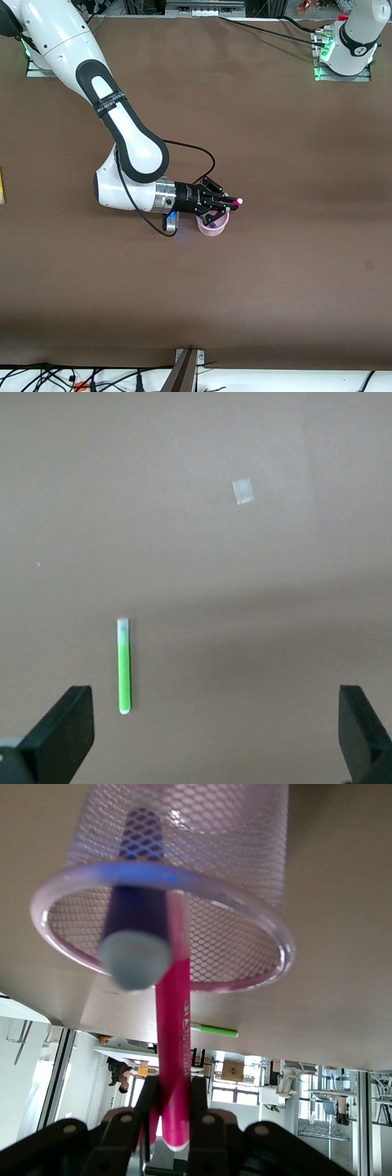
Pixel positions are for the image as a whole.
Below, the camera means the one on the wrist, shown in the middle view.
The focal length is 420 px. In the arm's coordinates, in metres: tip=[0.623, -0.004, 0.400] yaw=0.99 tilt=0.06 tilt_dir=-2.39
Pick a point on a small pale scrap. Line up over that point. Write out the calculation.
Small pale scrap: pixel (242, 491)
Going straight down, the gripper lands at: (254, 560)
Offset right in the picture ≈ -0.013 m
Offset up in the picture ≈ 0.093 m
Picture right, in the arm's axes = (cos(yaw), sin(yaw)) = (cos(0.99), sin(0.99)) = (0.549, 0.836)
Picture up, in the arm's axes = (-sin(yaw), cos(yaw)) = (-0.836, 0.549)
Move = offset right * picture right + offset up * picture up = -0.013 * (0.549, 0.836) + 0.093 * (-0.836, 0.549) = (-0.085, 0.040) m
New position = tip + move = (0.623, -0.004) + (-0.085, 0.040) = (0.538, 0.036) m
Distance to move = sqrt((-0.085)^2 + 0.040^2) = 0.094 m
Already lined up (within 0.02 m)? 0.094 >= 0.02, so no
